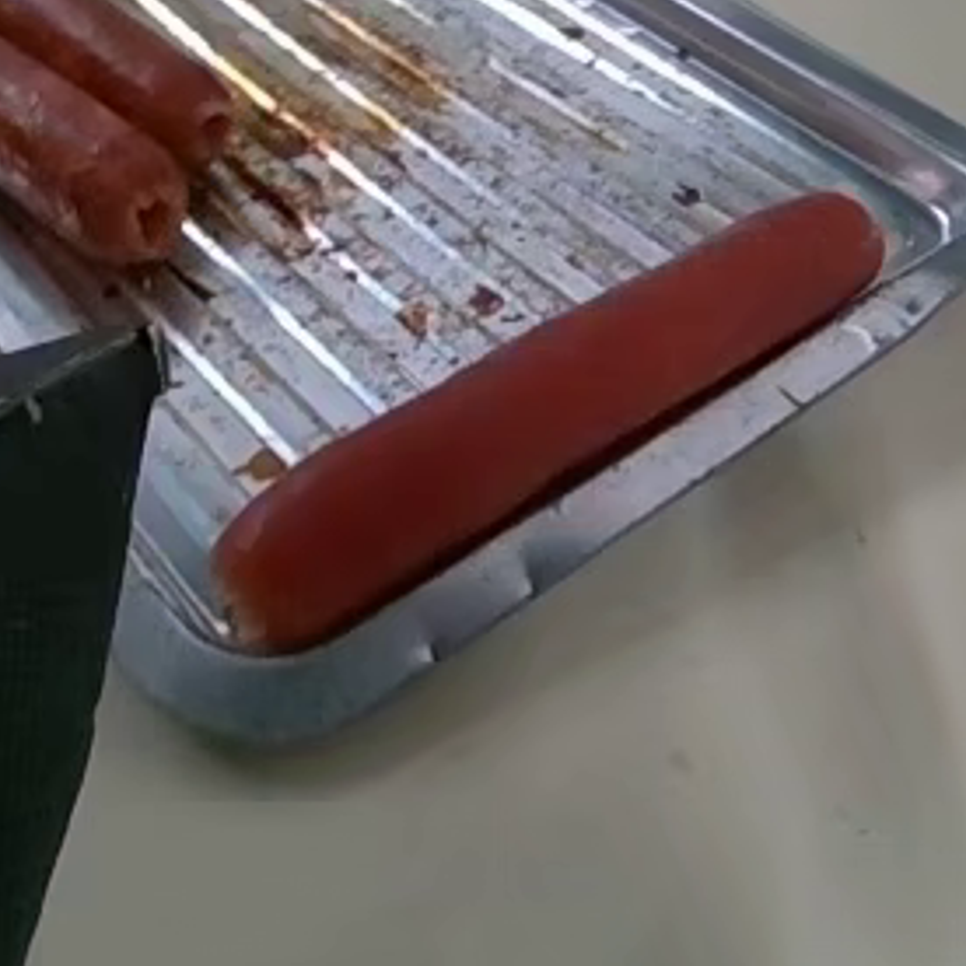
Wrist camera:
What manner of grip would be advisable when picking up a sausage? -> A gentle grip around its middle
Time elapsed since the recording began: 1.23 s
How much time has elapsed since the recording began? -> 1.23 s
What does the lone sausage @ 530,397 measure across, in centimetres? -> 1.7 cm.
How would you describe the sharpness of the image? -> The image is somewhat soft and lacks fine detail.
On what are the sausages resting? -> The sausages are resting on a ridged metal tray.
